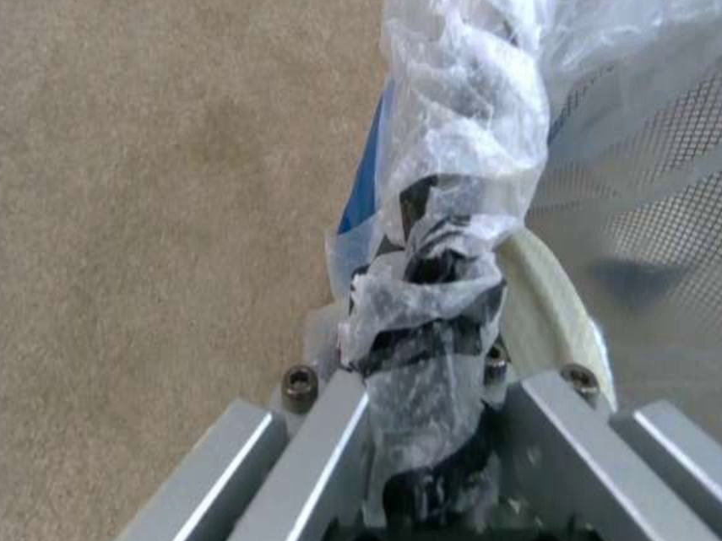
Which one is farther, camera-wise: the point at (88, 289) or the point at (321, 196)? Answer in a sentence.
It's the point at (321, 196).
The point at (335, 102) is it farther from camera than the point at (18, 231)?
Yes.
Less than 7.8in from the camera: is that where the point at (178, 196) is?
No.
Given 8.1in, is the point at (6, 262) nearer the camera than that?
No.
